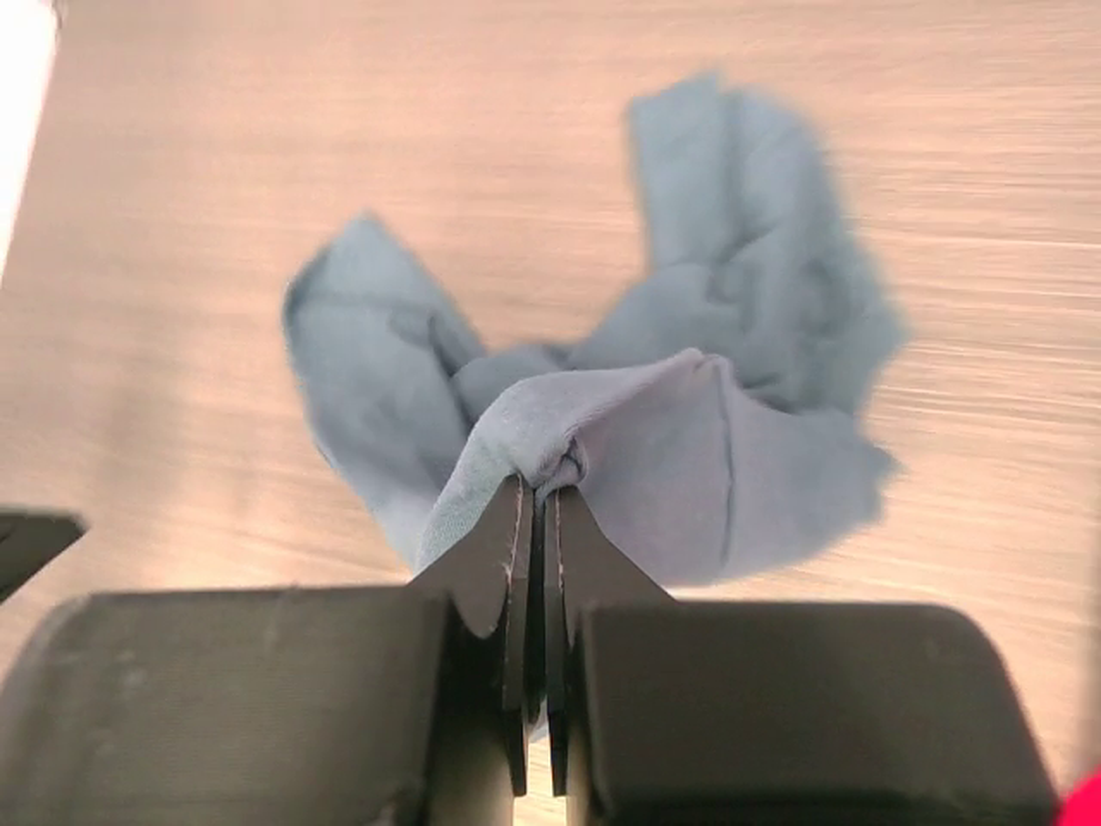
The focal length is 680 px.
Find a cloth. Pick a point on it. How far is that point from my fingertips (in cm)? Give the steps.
Where the fingertips would meet: pixel (540, 493), depth ~ 14.9 cm
Cloth: pixel (616, 403), depth ~ 15.2 cm
Ahead = object depth - fingertip depth = 15.2 - 14.9 = 0.3 cm
Right of the fingertips ~ 1.7 cm
Down from the fingertips ~ -2.0 cm
Straight-line distance = sqrt(ahead**2 + right**2 + down**2) = sqrt(0.3**2 + 1.7**2 + (-2.0)**2) = 2.6 cm
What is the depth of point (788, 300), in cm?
42.5
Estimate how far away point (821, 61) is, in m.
0.438
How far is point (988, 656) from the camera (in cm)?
3.3
